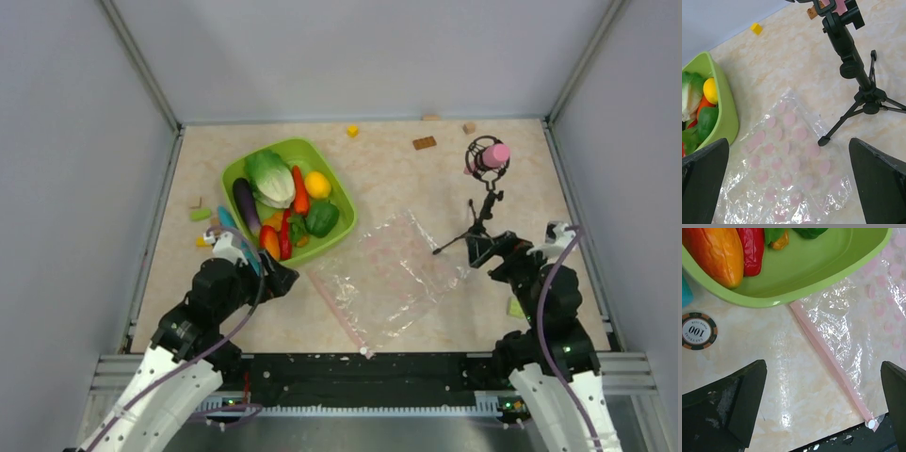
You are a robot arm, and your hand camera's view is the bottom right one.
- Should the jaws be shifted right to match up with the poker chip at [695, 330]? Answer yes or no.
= no
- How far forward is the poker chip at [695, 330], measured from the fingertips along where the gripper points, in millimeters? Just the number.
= 61
